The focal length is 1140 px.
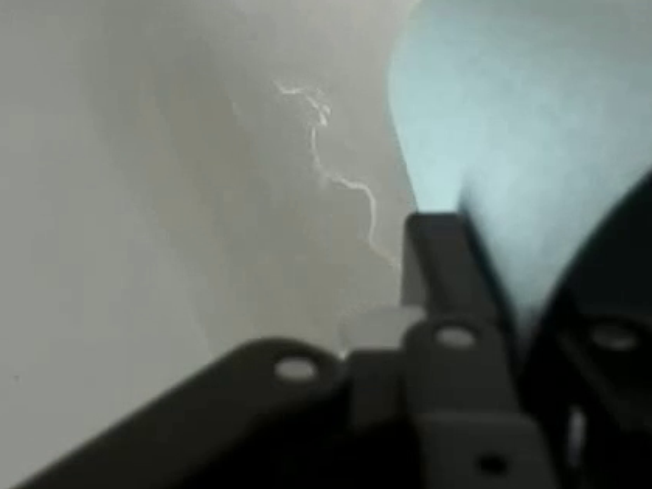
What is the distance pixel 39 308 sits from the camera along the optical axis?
403mm

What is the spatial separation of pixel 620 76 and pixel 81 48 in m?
0.34

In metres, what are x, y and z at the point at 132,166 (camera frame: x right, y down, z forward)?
(-0.078, -0.031, 0.454)

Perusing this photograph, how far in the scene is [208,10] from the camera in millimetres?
455

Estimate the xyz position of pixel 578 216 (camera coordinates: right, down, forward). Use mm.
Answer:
(30, -4, 139)

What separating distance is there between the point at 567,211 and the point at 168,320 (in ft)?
1.02

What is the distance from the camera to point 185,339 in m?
0.44

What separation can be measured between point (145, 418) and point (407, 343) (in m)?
0.03

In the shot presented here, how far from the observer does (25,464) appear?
0.38 m

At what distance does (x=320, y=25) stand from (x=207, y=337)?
12.9 centimetres

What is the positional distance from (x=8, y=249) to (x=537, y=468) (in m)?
0.33

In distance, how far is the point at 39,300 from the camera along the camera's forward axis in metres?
0.40

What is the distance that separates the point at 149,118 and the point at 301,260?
0.09 meters

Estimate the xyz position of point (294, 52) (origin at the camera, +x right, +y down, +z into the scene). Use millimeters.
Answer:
(-13, -76, 446)

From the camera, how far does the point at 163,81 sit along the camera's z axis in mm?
460

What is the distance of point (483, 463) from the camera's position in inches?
3.94

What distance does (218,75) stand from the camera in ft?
1.50

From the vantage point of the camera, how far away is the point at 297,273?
0.46m
